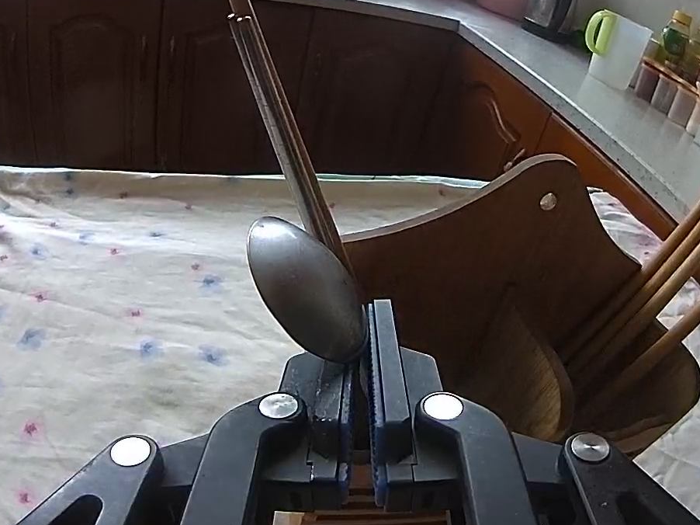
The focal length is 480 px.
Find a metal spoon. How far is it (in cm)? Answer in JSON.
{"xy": [307, 287], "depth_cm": 9.5}
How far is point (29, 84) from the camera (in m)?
0.988
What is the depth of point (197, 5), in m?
0.991
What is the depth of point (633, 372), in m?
0.161
